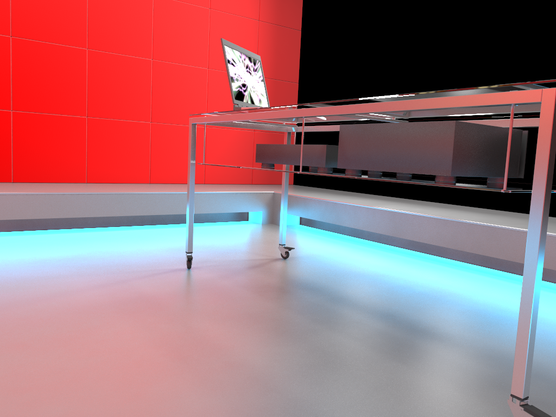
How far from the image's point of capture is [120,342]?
1311 millimetres

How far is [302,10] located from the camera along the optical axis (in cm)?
466

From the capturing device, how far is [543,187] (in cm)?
90

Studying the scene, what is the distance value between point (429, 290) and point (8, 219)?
2.27m

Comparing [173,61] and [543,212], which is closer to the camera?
[543,212]

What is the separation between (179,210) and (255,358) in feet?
7.09

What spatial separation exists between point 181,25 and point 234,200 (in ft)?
5.22

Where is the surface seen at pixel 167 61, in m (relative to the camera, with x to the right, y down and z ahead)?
(-0.91, -1.20, 3.95)

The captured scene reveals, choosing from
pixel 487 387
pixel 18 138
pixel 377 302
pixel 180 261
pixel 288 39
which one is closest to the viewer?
pixel 487 387

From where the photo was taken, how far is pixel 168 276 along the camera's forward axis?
203 centimetres

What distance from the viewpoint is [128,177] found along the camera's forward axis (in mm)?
3870

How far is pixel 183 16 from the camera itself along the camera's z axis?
3.98m

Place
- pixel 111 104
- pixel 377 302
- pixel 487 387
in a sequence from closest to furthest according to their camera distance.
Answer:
pixel 487 387 → pixel 377 302 → pixel 111 104

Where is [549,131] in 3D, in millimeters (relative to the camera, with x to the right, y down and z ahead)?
(503, -143, 892)

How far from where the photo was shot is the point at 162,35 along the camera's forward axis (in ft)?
12.8

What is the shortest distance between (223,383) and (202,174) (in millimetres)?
3260

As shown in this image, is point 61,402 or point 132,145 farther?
point 132,145

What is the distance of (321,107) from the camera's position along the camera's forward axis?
4.63 feet

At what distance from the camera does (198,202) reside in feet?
11.1

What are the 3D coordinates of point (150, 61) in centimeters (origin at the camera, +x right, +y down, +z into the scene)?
(-102, -118, 386)

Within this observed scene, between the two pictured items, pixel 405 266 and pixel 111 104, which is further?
pixel 111 104

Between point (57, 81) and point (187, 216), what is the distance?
2018 mm

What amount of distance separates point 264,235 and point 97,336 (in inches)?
75.1
